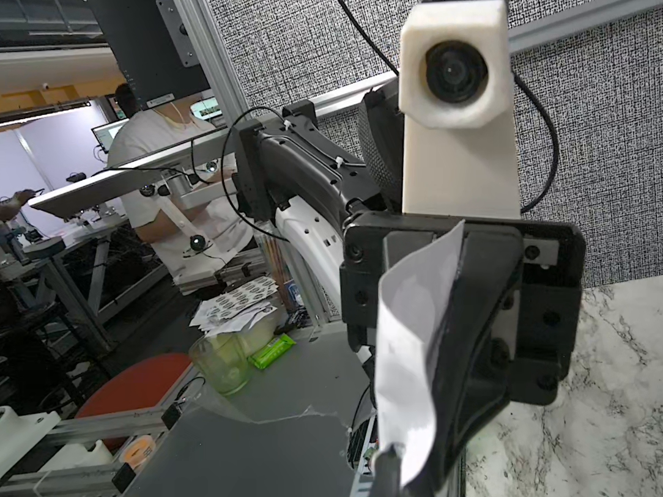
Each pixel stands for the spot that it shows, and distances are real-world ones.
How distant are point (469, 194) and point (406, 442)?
92 millimetres

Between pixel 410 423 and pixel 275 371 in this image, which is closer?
pixel 410 423

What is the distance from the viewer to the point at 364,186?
367 millimetres

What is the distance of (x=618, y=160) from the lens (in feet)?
2.02

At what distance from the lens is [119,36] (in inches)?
33.10

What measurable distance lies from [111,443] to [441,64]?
3.124ft

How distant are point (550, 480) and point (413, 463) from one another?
1.441 feet

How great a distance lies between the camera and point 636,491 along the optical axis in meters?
0.36

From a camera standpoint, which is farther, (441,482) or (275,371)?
(275,371)

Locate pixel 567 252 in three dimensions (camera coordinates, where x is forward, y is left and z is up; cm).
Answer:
(14.2, -9.0, -0.1)

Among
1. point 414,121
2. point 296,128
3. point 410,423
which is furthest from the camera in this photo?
point 296,128

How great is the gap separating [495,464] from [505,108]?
0.46 meters

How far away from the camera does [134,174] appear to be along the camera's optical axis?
0.88m

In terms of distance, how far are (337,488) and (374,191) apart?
0.37 metres

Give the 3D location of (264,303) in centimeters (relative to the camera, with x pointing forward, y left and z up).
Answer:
(91.8, 13.3, -11.0)

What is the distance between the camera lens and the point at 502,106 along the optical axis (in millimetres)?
118

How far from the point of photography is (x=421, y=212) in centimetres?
15.8

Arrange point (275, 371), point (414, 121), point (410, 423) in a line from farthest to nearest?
1. point (275, 371)
2. point (414, 121)
3. point (410, 423)

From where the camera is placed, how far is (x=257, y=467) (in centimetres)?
62.2

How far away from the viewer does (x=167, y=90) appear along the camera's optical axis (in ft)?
2.93

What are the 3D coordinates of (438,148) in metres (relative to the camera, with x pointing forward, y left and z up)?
(0.141, -0.039, 0.033)

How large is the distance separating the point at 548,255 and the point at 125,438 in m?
0.91

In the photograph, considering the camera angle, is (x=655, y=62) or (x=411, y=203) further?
(x=655, y=62)
